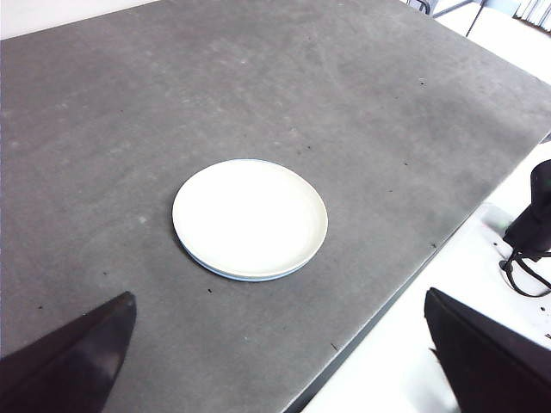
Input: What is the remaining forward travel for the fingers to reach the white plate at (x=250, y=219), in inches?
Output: Roughly 15.3 inches ahead of the tips.
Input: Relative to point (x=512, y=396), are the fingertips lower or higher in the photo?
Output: In the photo, the fingertips appear higher than point (x=512, y=396).
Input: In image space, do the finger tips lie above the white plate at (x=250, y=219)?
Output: No.
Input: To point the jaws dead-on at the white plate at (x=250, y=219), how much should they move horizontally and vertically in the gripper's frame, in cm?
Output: Move 4.5 centimetres left and 13.3 centimetres down.
